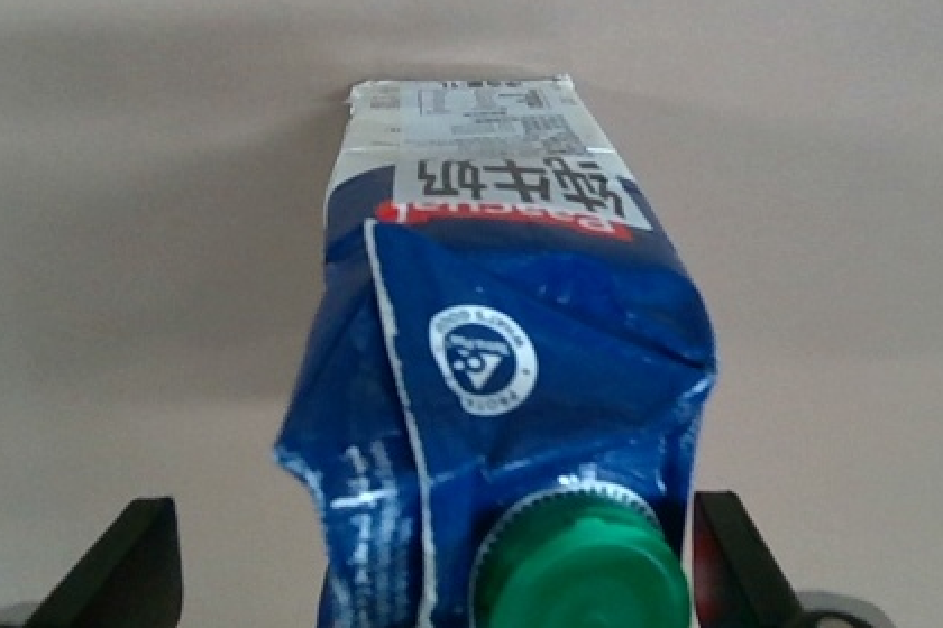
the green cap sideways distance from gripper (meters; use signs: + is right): 0.02
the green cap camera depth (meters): 0.11
